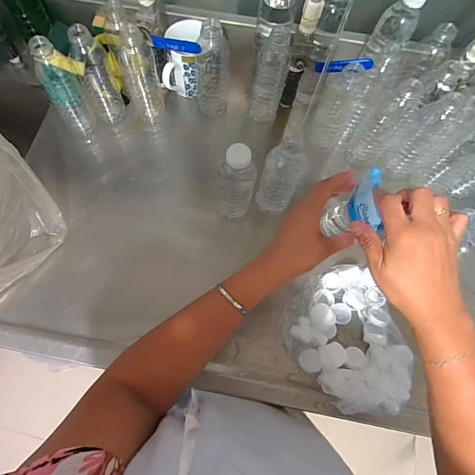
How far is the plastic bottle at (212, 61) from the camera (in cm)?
55.8
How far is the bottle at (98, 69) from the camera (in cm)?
56.3
